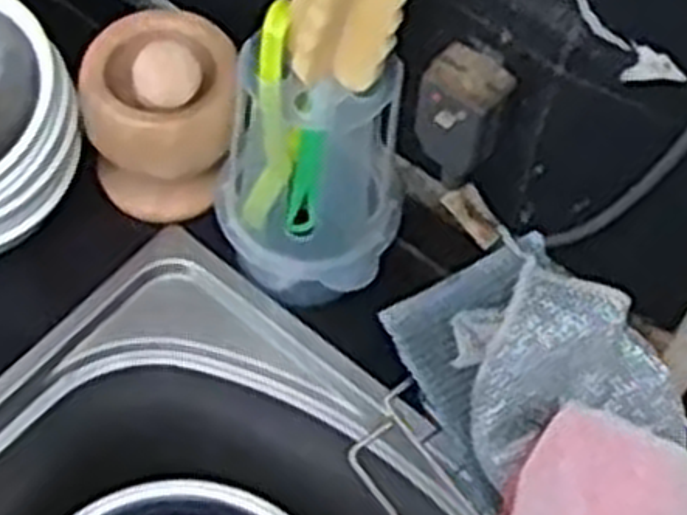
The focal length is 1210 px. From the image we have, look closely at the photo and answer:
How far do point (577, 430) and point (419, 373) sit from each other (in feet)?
0.240

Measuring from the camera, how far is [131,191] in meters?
0.781

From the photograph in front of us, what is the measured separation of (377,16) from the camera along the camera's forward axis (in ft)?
1.965

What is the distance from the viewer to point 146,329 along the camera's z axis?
0.765 m

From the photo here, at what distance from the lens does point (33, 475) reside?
2.467 feet

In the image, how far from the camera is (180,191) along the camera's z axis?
0.780 m

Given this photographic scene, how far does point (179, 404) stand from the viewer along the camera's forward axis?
0.782 m

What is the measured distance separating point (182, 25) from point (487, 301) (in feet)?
0.966

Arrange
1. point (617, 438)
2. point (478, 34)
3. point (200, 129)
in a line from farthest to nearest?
1. point (200, 129)
2. point (478, 34)
3. point (617, 438)

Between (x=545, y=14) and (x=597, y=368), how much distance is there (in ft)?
0.555

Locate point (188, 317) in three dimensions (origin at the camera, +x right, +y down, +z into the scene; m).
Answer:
(-0.100, 0.038, 0.774)

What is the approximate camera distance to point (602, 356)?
574mm

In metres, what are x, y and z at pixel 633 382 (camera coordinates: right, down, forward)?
(0.131, 0.056, 0.580)

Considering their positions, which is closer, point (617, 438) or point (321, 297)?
point (617, 438)

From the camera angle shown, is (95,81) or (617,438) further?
(95,81)

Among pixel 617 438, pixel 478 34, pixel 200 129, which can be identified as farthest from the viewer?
pixel 200 129

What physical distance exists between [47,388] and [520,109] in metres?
0.330

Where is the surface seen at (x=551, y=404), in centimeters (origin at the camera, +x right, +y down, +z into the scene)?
(9.3, 6.6, 57.4)

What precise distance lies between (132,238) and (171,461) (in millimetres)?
153

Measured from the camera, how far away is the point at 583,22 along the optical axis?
58.5 cm

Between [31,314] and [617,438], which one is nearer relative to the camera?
[617,438]

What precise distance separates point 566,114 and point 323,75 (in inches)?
5.09

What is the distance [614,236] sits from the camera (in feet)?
2.221
